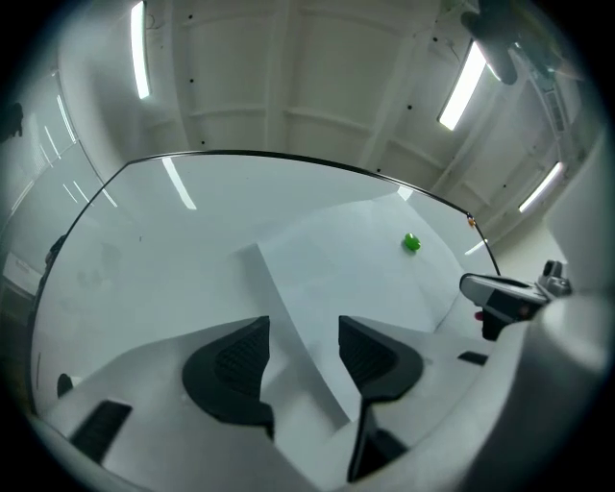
| range to the surface at 402,135 | 1577 mm |
| distance the surface at 332,373 to the surface at 437,205 | 434 mm |
| closest to lens, the surface at 437,205 or the surface at 380,127 | The surface at 437,205 |
| depth at the surface at 332,373 | 103 mm |
